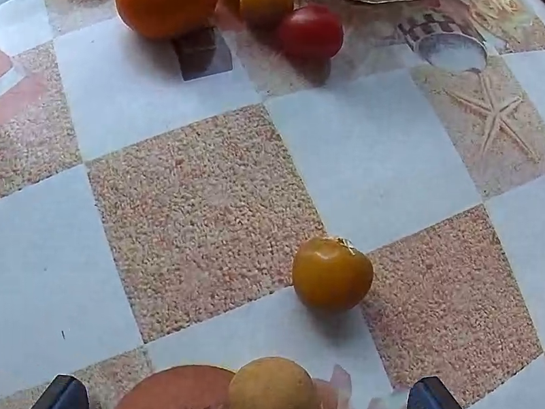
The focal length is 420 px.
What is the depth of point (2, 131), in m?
0.130
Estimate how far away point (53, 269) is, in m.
0.122
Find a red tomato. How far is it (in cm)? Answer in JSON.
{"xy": [309, 32], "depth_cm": 13.2}
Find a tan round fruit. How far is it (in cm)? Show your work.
Location: (275, 403)
Edges: (228, 403), (320, 403)
Size in pixels = 320 - 228 = 92 px
Real size: about 2.4 cm
Depth = focal length * real size / size in pixels = 420 * 2.4 / 92 = 11.0 cm
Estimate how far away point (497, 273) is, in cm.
13.6
